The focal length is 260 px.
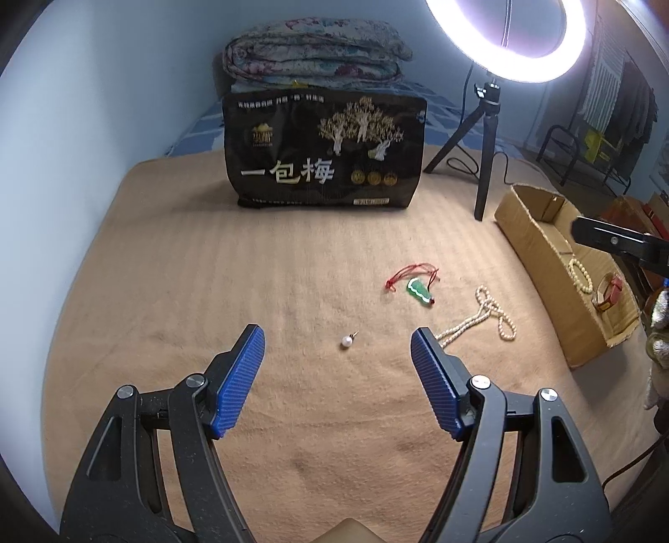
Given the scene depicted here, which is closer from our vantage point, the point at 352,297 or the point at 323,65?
the point at 352,297

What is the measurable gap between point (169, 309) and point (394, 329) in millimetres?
217

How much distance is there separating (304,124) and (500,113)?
194.9 cm

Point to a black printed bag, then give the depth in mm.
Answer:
[323,154], 280 mm

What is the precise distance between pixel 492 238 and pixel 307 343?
281 mm

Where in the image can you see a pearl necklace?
(484,318)

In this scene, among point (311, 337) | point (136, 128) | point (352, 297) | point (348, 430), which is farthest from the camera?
point (136, 128)

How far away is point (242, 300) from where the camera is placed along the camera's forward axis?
22.9 cm

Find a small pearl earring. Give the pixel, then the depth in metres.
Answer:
(346, 342), 0.207 metres

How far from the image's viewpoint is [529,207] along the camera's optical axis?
0.321 m

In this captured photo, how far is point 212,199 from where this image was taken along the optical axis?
32.6 cm

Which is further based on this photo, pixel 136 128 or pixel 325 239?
pixel 136 128

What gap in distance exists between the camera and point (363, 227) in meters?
0.303

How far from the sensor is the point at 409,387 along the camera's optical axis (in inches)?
7.27

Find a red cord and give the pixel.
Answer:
(414,267)

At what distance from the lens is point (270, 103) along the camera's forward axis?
23.5 cm

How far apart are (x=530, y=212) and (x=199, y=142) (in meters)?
0.695

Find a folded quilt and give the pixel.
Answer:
(313, 54)

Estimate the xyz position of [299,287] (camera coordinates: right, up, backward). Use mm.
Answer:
(-35, -23, -243)

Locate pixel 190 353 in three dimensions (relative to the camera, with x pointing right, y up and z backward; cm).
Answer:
(-12.7, -7.9, -19.0)

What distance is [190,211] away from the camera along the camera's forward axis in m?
0.306

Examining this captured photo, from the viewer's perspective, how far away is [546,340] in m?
0.206
